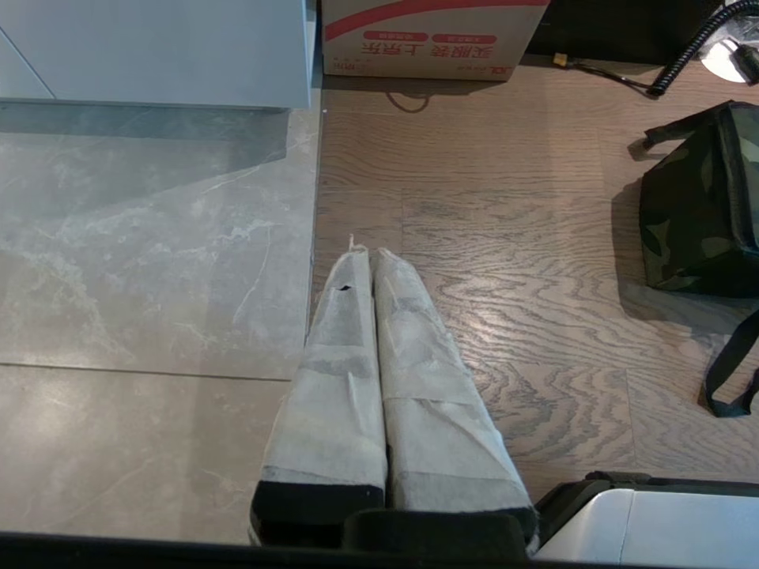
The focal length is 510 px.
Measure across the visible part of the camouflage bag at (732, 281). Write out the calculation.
Real size ≈ 40.2 cm
Edges: (732, 101), (732, 416)
Size in pixels = 416 - 101 = 315 px
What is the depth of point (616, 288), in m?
0.721
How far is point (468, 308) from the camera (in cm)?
71.4
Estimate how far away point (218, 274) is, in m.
0.731
